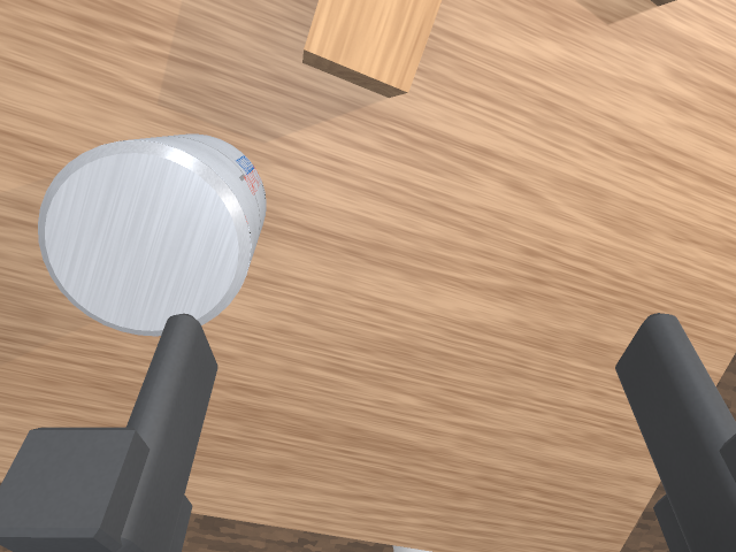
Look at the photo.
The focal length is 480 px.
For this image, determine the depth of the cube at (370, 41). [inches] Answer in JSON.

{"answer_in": 8.6}

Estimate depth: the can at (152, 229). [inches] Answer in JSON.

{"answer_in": 6.8}

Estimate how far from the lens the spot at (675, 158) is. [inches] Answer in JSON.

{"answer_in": 12.3}

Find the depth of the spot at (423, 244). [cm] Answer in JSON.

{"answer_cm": 30.5}

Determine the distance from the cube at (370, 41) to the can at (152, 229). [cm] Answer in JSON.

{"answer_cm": 12.7}

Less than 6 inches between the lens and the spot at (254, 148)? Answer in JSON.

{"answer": false}

